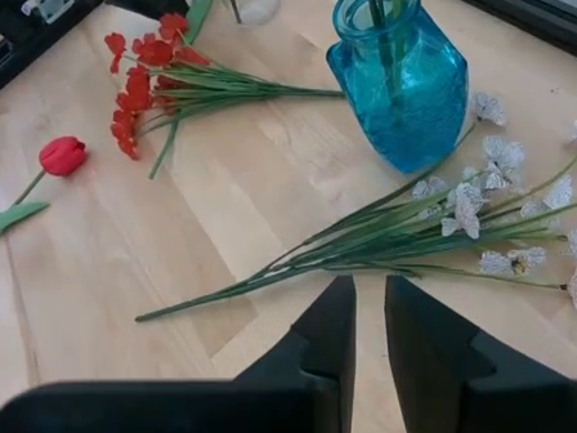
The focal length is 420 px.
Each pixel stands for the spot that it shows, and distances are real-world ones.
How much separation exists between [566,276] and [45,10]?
721 mm

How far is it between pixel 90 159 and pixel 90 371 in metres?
0.23

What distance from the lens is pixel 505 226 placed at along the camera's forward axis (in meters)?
0.23

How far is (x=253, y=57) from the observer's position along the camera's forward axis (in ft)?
1.43

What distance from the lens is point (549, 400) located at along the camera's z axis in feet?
0.12

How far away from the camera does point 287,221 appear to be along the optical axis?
1.085 feet

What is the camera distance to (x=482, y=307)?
0.792 ft

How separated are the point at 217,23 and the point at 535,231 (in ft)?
1.37

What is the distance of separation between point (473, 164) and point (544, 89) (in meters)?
0.08

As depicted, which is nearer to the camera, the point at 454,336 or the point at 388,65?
the point at 454,336

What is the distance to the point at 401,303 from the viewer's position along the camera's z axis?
8.5 centimetres

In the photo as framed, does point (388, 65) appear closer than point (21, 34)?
Yes

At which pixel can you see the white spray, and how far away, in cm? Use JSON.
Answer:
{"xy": [483, 218], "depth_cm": 23.2}

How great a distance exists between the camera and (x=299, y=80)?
39.3 centimetres

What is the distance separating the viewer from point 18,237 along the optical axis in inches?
18.55

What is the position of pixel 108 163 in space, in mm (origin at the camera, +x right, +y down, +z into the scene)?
(-188, -57, 461)

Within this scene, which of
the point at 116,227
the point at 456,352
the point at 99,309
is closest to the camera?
the point at 456,352

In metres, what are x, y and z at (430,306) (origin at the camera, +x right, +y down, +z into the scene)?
(0.029, 0.018, 0.083)
